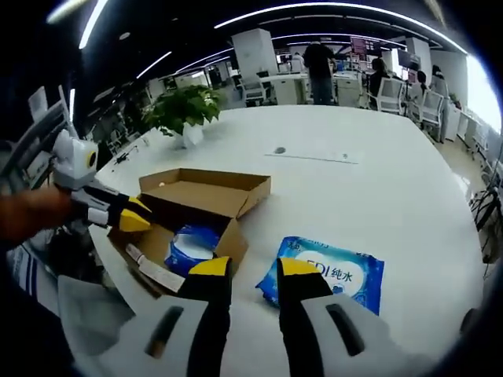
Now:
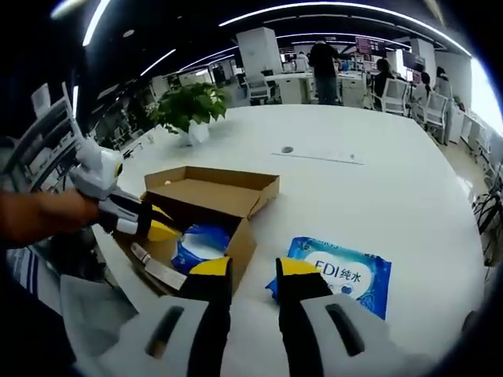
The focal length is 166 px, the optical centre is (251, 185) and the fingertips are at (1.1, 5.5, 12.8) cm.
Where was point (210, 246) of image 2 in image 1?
[201, 245]
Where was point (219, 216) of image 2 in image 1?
[210, 216]
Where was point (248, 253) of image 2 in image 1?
[240, 253]
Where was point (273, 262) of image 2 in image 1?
[267, 262]
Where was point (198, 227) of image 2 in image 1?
[190, 227]
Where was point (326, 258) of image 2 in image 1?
[316, 258]
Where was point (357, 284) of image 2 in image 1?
[349, 284]
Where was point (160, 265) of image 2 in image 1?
[154, 266]
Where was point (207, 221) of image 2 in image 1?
[199, 222]
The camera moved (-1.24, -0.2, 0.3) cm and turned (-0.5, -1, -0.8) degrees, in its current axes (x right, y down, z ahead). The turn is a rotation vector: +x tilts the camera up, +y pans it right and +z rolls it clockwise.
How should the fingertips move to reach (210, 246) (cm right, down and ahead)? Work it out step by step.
Match in image 1: (201, 245)
Lens distortion: small
Without the rotation = (201, 245) rotated by (0.5, 1, 0.8) degrees = (203, 242)
Disparity in x = 203 - 210 = -7 px, too small to triangulate
Estimated depth: about 26.1 cm
Right of the camera: about -6.9 cm
Down from the camera: about 10.2 cm
From the fingertips = (right, down, depth) - fingertips = (-6.9, 10.2, 26.1) - (1.1, 5.5, 12.8) = (-8.0, 4.7, 13.3) cm
Between the fingers? no
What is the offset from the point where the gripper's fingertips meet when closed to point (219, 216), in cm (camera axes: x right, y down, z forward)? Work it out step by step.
Match in image 1: (210, 216)
Lens distortion: small
Without the rotation = (210, 216) rotated by (0.5, 1, 0.8) degrees = (213, 214)
Disparity in x = 213 - 219 = -6 px, too small to triangulate
Estimated depth: about 26.7 cm
Right of the camera: about -5.3 cm
Down from the camera: about 5.1 cm
From the fingertips = (right, down, depth) - fingertips = (-5.3, 5.1, 26.7) - (1.1, 5.5, 12.8) = (-6.4, -0.4, 13.9) cm
Between the fingers? no
